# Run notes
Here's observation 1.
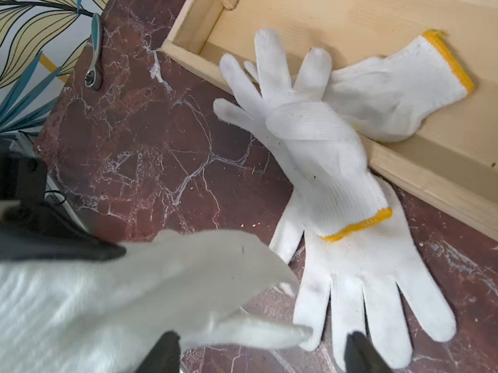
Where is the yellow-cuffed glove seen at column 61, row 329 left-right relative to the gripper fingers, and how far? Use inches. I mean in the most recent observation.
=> 3.1 to the left
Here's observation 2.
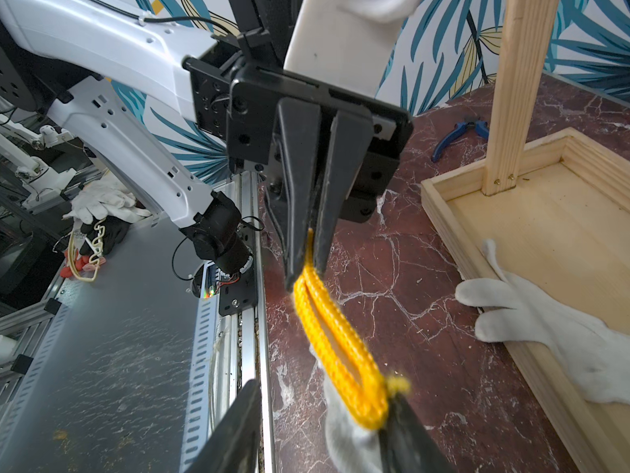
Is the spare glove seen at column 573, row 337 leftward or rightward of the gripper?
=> right
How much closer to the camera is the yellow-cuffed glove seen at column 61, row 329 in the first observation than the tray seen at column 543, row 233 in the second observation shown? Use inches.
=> 10.1
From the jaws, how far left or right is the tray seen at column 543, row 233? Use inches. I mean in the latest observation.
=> 12.4 to the right
